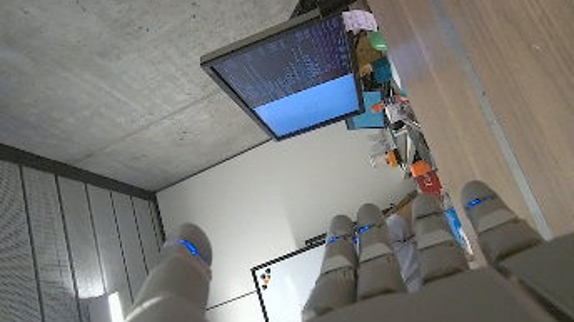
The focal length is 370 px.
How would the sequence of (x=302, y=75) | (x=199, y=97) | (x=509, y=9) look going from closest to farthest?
(x=509, y=9)
(x=302, y=75)
(x=199, y=97)

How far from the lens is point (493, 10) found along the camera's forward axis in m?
0.27

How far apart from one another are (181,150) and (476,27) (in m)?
2.18

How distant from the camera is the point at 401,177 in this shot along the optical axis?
2.43 m

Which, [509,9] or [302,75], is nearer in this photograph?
[509,9]

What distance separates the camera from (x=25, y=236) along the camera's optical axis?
1.60 m

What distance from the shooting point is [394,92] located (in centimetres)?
138.8

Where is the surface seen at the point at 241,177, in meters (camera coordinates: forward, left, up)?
(2.627, 0.330, -0.119)

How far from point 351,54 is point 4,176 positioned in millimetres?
1578

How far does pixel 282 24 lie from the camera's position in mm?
898

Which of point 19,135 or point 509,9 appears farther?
point 19,135

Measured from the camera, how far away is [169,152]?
2.30m

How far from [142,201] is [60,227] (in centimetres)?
75.7

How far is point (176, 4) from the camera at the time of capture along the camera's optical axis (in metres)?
1.36

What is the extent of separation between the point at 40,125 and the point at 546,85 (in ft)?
6.27

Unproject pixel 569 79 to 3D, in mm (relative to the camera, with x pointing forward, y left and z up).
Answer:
(215, -158, 41)

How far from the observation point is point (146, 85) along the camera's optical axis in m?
1.69

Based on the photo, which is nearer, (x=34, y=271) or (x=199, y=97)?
(x=34, y=271)

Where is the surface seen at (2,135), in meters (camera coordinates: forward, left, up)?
(1.638, 1.260, 0.095)

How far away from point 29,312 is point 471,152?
5.724 ft

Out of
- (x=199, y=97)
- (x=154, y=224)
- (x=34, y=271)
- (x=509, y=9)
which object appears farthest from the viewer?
(x=154, y=224)

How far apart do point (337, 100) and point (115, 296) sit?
1.40 m

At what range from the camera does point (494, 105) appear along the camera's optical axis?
0.32m
